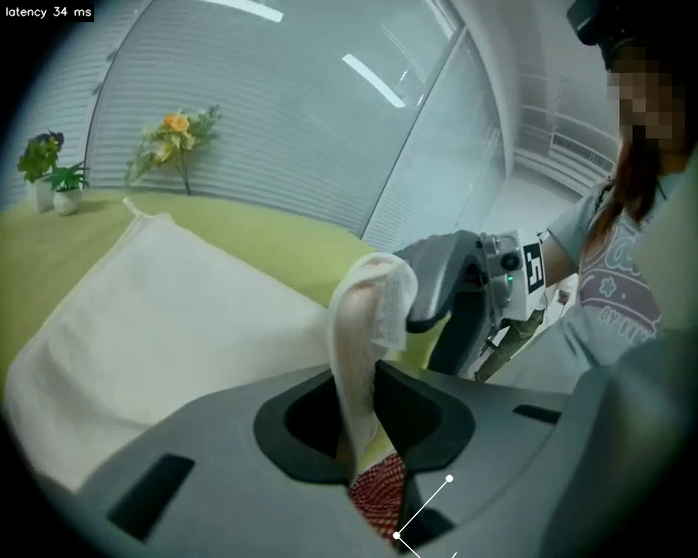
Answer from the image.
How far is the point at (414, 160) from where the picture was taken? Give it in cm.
69.1 cm.

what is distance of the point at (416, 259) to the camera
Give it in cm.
12.6 cm.

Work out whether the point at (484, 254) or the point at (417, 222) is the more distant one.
The point at (417, 222).

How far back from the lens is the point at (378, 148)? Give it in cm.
56.8 cm.

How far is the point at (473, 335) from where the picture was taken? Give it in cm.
12.1 cm.

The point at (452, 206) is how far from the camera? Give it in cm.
115.4 cm.

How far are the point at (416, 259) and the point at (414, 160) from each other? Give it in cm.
84.9 cm.

